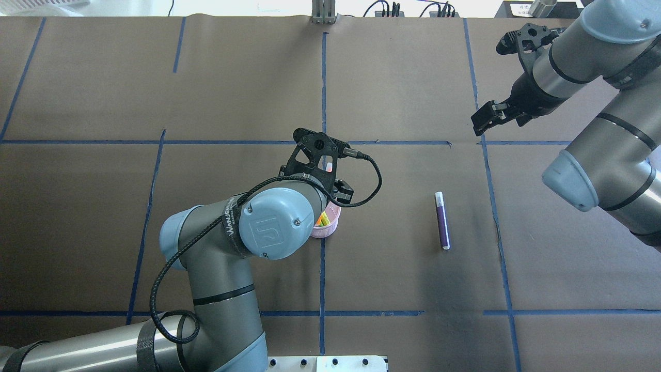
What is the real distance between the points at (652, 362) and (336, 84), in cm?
92.0
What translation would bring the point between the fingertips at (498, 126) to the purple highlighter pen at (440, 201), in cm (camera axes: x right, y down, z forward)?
-7.4, 15.1, 13.1
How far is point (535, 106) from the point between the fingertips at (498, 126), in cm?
14.6
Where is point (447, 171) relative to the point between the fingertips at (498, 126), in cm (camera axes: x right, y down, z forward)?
-4.5, 8.1, 16.9
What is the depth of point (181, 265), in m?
0.45
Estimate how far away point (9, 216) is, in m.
0.82
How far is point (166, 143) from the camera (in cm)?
89.3
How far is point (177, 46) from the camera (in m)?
0.99
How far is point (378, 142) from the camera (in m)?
0.90
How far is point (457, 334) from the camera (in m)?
0.74
